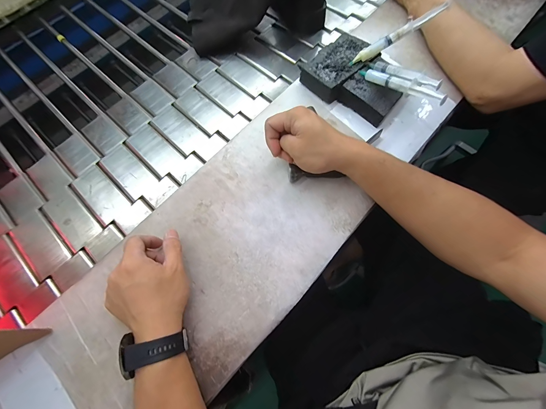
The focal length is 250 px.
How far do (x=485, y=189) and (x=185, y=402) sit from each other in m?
0.819

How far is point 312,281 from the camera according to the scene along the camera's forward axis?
0.358 meters

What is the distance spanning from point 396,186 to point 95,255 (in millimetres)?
486

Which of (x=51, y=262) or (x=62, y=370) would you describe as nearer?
(x=62, y=370)

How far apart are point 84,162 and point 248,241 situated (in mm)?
383

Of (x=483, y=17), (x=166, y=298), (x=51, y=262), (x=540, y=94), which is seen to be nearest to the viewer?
(x=166, y=298)

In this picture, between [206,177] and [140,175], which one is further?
[140,175]

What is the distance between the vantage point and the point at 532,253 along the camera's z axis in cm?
28.4

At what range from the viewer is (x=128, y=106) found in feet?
1.783

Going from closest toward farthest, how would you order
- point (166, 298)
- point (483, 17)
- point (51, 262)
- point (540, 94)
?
point (166, 298) → point (540, 94) → point (51, 262) → point (483, 17)

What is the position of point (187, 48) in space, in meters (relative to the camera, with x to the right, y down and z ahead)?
(-0.206, -0.375, 0.609)

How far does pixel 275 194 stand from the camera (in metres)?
0.399

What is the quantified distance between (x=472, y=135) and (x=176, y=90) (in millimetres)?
1160

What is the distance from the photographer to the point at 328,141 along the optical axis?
12.66 inches

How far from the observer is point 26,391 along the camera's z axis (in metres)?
0.315

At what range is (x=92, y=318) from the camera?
344 mm

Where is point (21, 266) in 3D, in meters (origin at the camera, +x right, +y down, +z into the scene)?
(-0.426, 0.104, 0.428)

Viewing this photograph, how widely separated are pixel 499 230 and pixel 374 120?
0.235 m

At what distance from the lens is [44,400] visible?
311 millimetres

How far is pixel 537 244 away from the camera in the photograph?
0.285 meters

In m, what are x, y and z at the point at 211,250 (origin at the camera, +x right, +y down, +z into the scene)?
(-0.091, 0.067, 0.373)

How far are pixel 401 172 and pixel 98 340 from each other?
0.451m

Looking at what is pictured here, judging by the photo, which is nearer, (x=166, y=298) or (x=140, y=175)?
(x=166, y=298)
